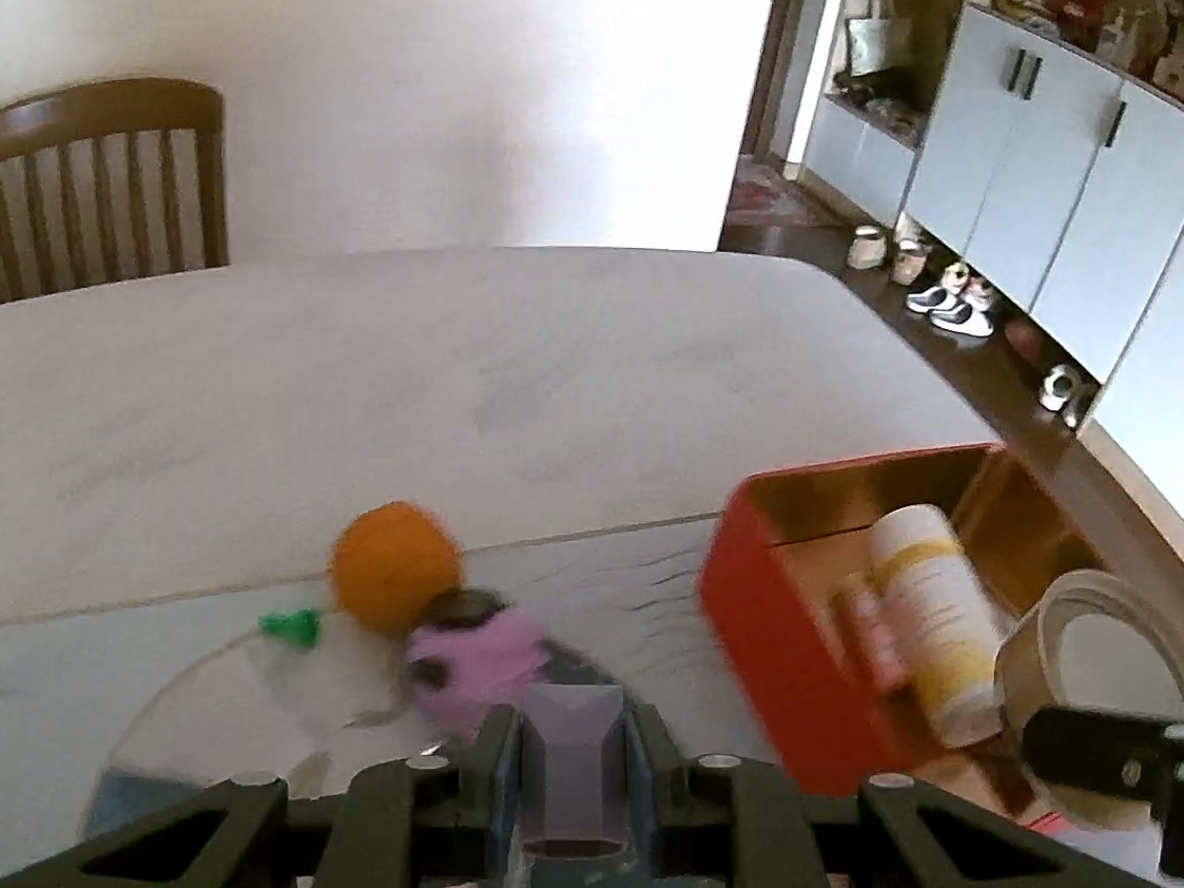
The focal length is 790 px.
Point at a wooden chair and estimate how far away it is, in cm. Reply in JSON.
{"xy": [84, 193], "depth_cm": 88.7}
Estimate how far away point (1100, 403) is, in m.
1.773
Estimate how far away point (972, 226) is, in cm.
207.8
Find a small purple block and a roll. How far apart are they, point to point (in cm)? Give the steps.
Small purple block: at (575, 763), depth ~ 12.9 cm
Roll: at (1097, 668), depth ~ 17.8 cm
Difference in the image plane ~ 14.2 cm
Depth difference = 17.8 - 12.9 = 4.9 cm
Total distance = sqrt(difference in the image plane**2 + depth difference**2) = sqrt(14.2**2 + 4.9**2) = 15.0 cm
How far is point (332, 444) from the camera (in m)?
0.400
